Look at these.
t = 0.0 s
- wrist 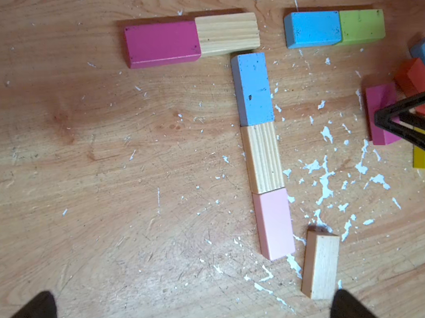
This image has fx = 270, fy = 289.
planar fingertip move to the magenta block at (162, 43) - 2 cm to the left, then 6 cm up
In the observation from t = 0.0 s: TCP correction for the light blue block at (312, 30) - 12 cm to the right, then 7 cm up
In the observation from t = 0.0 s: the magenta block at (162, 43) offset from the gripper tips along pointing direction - 17 cm
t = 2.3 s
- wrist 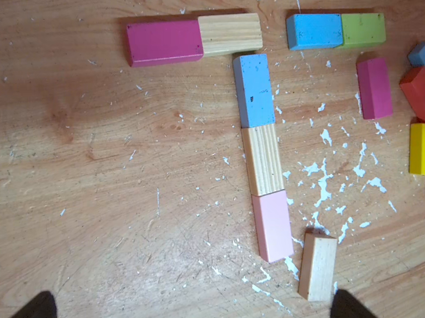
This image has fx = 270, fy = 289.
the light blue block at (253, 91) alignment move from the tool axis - 6 cm to the right, then 2 cm up
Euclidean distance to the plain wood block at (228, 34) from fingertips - 21 cm
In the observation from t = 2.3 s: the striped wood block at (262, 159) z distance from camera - 25 cm
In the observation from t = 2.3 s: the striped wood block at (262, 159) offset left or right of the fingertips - 6 cm to the right
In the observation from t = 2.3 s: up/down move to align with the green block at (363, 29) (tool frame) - 6 cm up
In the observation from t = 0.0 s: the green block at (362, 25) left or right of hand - right
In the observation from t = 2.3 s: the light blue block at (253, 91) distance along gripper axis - 18 cm
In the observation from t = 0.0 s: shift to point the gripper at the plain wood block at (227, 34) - 3 cm to the right, then 6 cm up
